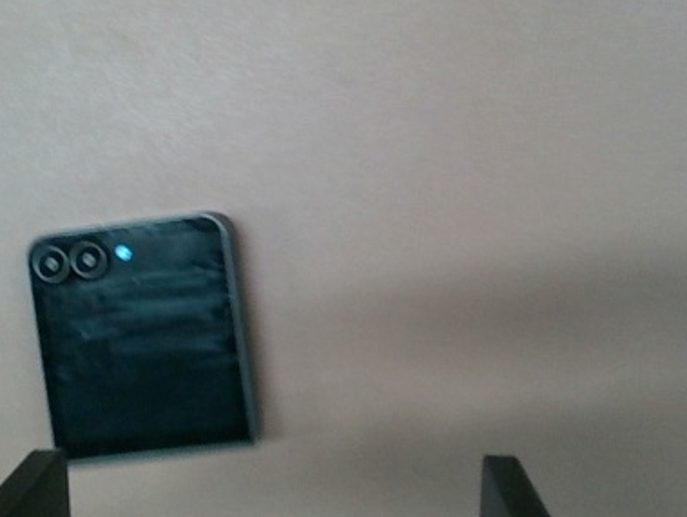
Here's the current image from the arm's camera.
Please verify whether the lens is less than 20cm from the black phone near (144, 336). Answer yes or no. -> No.
